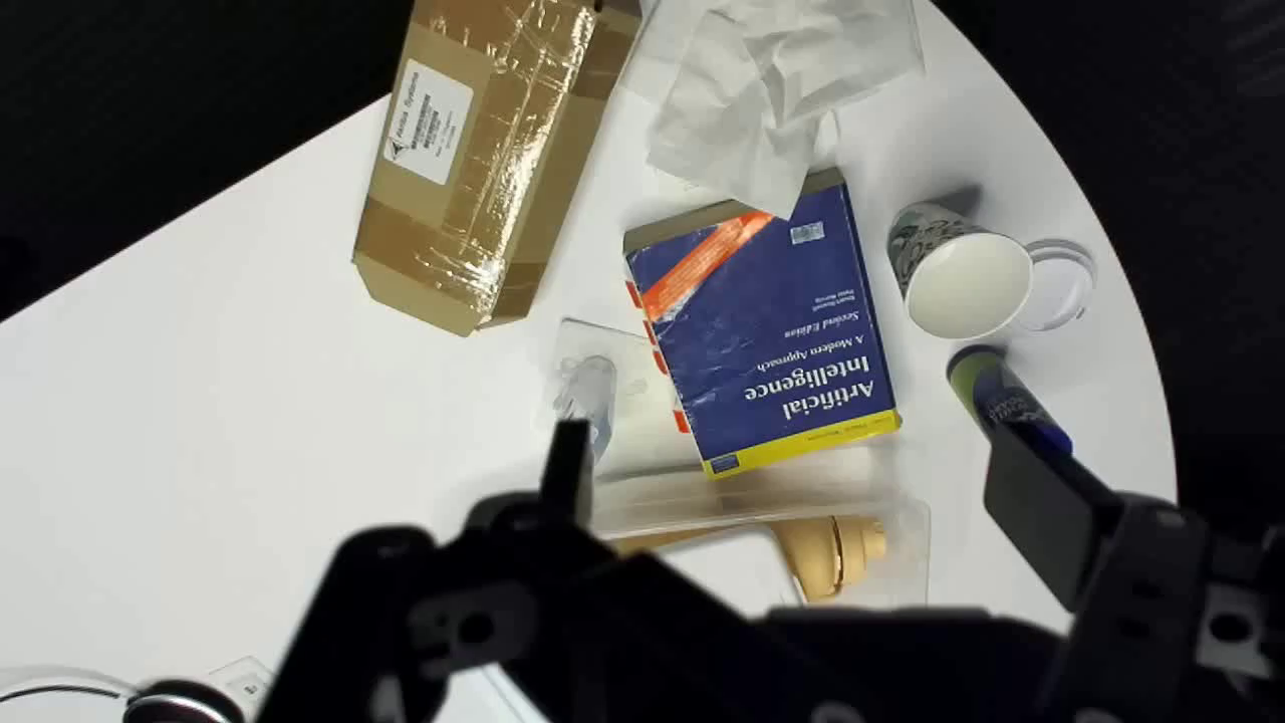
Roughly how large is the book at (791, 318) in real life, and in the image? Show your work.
True size ≈ 18.4 cm
Endpoints: (659, 355), (871, 297)
Apparent size = √((871 - 659)² + (355 - 297)²) = 220 px
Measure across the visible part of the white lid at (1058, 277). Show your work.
True size ≈ 7.8 cm
Endpoints: (1050, 328), (1064, 240)
Apparent size = √((1064 - 1050)² + (328 - 240)²) = 89 px
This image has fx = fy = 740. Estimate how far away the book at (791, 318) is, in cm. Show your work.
Depth = focal length · true size / apparent size = 740 · 18.4 / 220 = 61.9 cm
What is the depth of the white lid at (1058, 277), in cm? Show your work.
Depth = focal length · true size / apparent size = 740 · 7.8 / 89 = 64.9 cm
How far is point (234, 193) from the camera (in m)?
0.62
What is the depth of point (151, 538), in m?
0.81
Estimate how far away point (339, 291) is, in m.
0.67
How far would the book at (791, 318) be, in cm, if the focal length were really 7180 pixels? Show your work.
Depth = focal length · true size / apparent size = 7180 · 18.4 / 220 = 600.5 cm
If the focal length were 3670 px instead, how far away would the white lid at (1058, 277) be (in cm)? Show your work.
Depth = focal length · true size / apparent size = 3670 · 7.8 / 89 = 321.6 cm
